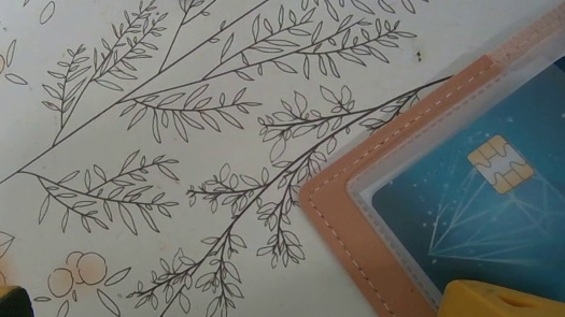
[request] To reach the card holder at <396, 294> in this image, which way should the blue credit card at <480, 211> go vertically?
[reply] down
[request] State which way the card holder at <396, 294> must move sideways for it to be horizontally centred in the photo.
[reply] left
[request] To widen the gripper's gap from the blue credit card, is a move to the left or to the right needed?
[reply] left
